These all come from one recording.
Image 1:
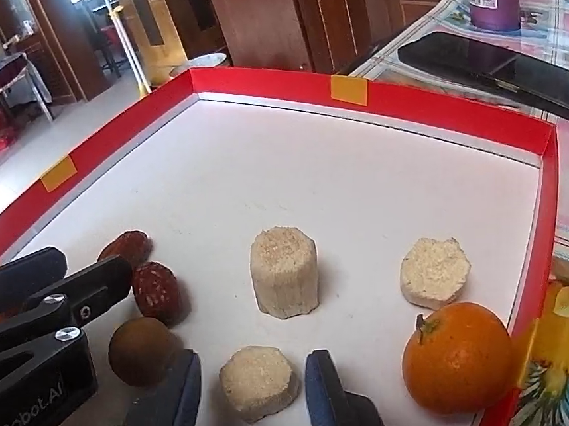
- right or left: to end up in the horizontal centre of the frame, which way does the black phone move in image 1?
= left
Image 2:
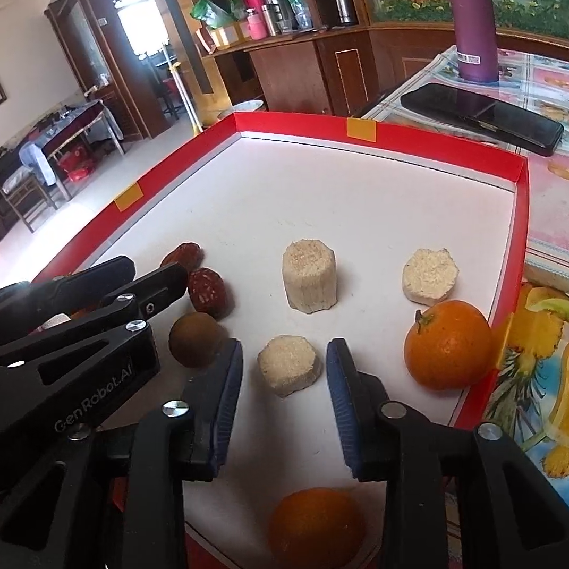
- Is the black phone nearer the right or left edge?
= right
